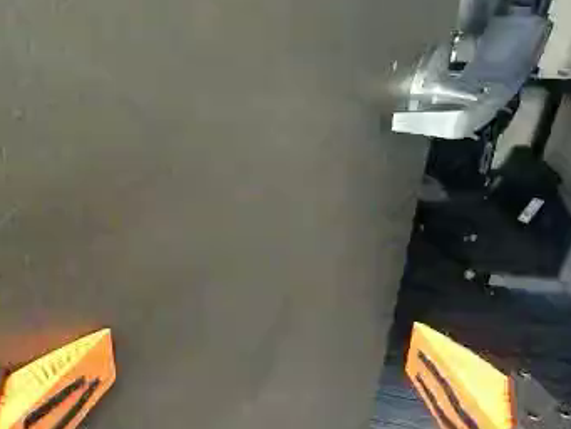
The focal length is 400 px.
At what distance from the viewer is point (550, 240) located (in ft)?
7.287

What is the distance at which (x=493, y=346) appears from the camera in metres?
1.458

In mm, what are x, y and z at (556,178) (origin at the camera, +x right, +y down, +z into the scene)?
(1466, -187, 2316)

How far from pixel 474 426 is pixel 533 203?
8.165 ft

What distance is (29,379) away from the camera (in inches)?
4.95

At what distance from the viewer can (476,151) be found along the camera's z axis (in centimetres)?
167.6

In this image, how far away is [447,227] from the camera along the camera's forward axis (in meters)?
2.248

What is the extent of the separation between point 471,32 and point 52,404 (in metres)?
2.807

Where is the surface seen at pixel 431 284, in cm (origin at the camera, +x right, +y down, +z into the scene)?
(63.1, 30.9, 178.7)

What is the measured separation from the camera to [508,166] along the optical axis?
266.5cm

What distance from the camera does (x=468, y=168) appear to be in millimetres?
1677

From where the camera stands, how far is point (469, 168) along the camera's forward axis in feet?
5.504
